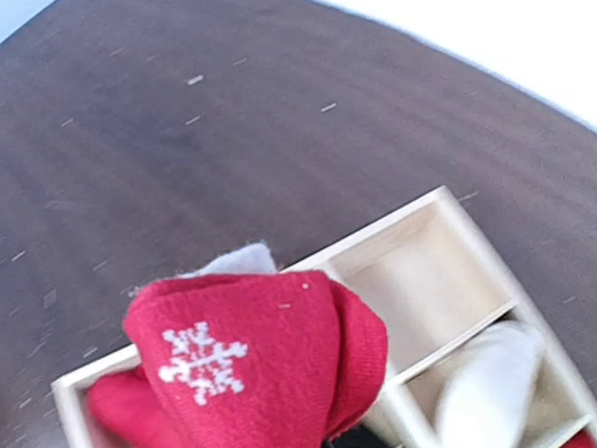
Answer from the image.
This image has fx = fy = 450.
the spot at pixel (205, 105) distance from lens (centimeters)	40
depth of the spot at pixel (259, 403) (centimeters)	7
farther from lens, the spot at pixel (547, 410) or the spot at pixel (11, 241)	spot at pixel (11, 241)
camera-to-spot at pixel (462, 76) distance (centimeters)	39
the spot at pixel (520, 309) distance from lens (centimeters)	23
